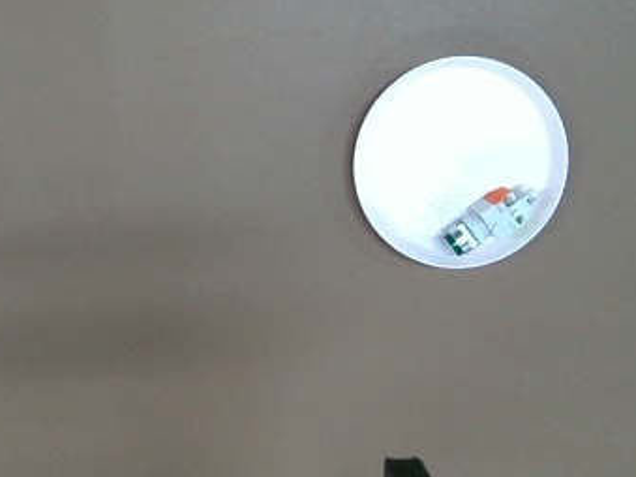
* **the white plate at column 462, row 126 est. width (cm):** 18.5
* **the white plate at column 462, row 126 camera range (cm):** 63.6
